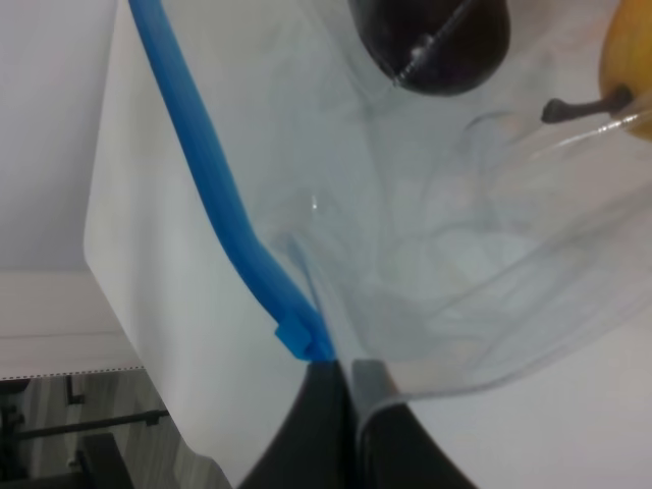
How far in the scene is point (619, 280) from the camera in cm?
23.8

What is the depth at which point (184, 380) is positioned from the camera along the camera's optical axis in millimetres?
526

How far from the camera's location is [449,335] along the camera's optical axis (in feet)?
0.980

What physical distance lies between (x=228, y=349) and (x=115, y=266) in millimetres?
257

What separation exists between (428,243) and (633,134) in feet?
0.360

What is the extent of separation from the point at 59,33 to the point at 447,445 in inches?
22.34

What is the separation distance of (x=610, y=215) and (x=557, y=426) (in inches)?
3.42

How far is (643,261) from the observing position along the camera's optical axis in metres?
0.231

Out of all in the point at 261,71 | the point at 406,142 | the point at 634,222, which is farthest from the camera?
the point at 261,71

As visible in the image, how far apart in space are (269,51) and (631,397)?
1.228 feet

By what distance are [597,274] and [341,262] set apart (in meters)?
0.155

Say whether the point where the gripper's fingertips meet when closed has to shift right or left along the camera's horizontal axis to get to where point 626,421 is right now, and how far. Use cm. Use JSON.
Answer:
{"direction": "right", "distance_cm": 4.1}

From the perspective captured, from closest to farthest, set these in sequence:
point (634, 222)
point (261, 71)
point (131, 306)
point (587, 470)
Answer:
point (587, 470), point (634, 222), point (261, 71), point (131, 306)

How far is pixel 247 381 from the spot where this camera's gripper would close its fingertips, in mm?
338

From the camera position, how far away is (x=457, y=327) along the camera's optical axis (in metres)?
0.295

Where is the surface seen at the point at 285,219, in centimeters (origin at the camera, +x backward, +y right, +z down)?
(-41.1, -2.6, -1.9)

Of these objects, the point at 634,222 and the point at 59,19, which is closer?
the point at 634,222

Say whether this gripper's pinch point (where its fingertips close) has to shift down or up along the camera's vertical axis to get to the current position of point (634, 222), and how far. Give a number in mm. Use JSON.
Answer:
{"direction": "up", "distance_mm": 40}

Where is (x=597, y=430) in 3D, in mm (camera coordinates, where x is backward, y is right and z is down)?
(-103, 46, 30)

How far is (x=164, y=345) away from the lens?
1.844ft

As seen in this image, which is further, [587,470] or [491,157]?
[491,157]

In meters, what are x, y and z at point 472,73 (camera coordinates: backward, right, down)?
(-0.280, 0.067, -0.079)

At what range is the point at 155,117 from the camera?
589 mm

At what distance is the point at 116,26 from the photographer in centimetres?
66.9

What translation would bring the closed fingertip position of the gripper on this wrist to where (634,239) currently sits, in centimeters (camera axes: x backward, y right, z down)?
(-11.4, 11.2, -3.4)

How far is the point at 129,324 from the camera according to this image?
24.80 inches

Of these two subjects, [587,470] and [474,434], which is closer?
[587,470]
